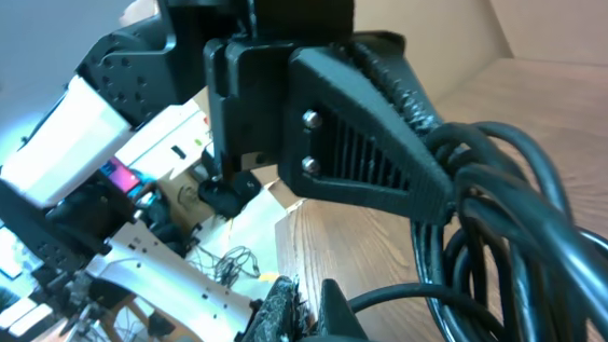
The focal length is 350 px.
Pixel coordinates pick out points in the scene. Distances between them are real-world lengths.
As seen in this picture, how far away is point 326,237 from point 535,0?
69.4cm

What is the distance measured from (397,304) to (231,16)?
19.20 inches

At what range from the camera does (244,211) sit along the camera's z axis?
12.596ft

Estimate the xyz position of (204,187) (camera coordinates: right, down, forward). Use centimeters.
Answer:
(-108.7, 17.6, 387.9)

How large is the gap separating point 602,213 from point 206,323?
0.532m

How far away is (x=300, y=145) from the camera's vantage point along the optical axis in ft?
0.486

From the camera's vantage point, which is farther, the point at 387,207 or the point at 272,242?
the point at 272,242

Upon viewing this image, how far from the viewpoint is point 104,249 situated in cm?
39.7

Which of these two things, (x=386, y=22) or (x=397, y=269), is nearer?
(x=397, y=269)

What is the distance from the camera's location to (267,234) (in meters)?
3.061

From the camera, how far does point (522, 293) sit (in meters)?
0.079

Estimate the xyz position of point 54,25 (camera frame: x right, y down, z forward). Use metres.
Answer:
(-2.141, -1.252, 3.046)

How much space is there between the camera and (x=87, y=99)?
262 millimetres

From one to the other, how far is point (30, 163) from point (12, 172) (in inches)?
1.09

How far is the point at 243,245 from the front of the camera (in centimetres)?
318.8

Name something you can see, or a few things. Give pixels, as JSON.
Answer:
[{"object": "cord", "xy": [408, 290]}]

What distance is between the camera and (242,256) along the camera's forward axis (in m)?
3.036

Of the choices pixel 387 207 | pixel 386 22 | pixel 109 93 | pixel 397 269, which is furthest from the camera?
pixel 386 22
